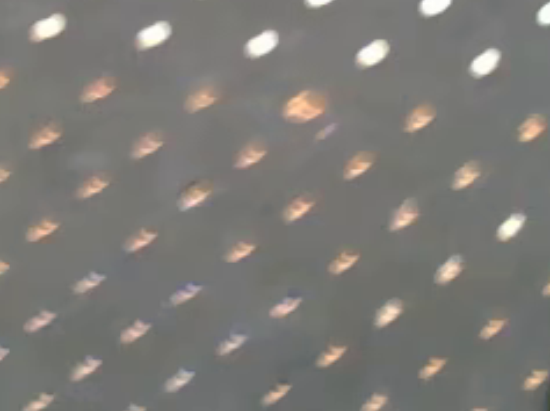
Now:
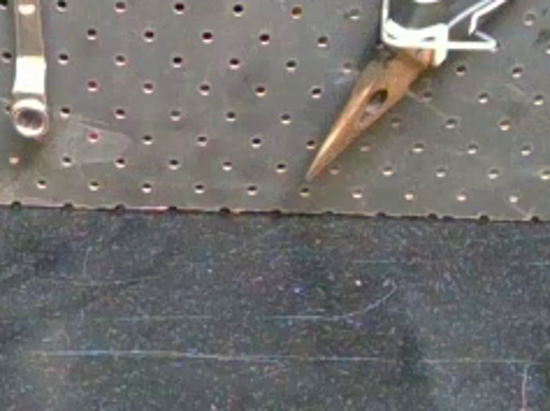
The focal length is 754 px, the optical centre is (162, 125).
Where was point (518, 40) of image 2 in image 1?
out of view
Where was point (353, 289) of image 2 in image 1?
out of view
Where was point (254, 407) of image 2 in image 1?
out of view
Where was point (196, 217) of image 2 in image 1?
out of view
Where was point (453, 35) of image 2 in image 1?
out of view
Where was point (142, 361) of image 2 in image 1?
out of view
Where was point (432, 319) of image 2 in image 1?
out of view
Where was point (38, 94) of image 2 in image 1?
out of view
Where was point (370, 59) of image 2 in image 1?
out of view
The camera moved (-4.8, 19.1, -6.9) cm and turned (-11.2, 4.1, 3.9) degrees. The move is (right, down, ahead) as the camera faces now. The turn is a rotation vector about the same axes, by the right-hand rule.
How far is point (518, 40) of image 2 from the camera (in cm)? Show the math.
Same point in image 1: out of view, so can't triangulate
Estimated depth ≈ 34.2 cm
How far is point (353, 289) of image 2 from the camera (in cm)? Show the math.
Same point in image 1: out of view, so can't triangulate
Estimated depth ≈ 34.6 cm
